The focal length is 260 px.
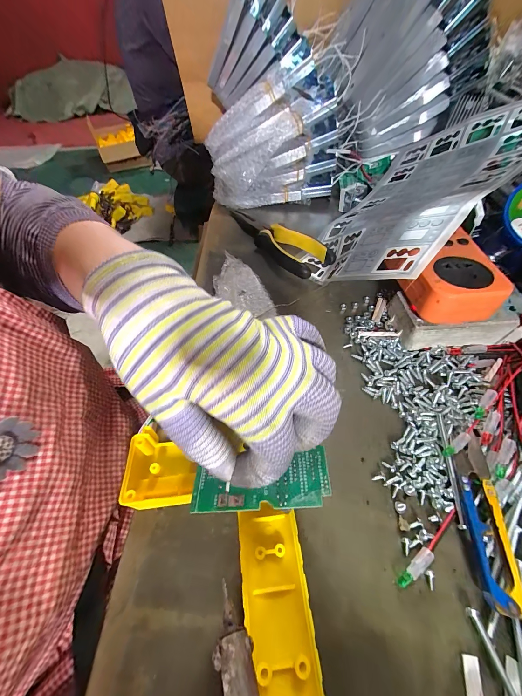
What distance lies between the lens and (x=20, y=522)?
0.140 meters

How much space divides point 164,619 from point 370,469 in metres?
0.155

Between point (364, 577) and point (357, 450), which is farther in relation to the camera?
point (357, 450)

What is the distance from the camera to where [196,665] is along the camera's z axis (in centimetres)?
13.7

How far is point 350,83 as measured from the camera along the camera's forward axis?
1.220 ft

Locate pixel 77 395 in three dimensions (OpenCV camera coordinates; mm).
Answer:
(-139, 36, 200)

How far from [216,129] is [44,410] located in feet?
1.449

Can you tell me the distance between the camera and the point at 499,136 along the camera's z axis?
0.911 feet

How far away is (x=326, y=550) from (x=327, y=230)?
0.359m

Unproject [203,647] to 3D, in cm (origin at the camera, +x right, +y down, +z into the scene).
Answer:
(-3.1, 16.0, 14.1)

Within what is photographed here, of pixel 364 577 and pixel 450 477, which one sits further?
pixel 450 477

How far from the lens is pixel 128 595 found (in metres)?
0.155

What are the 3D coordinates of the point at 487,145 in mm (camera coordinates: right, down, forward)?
(245, -219, 285)

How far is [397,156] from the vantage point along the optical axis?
41.0cm

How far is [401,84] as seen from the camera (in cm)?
37.3

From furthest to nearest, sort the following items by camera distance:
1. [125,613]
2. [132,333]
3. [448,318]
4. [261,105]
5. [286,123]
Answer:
[261,105], [286,123], [448,318], [125,613], [132,333]

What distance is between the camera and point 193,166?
0.648 m

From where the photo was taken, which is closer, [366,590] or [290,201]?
[366,590]

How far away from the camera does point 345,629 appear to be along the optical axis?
0.141 meters

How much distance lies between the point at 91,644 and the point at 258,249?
40.3 centimetres

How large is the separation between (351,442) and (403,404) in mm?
58

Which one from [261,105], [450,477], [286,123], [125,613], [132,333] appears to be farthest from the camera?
[261,105]

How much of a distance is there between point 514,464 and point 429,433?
2.17 inches
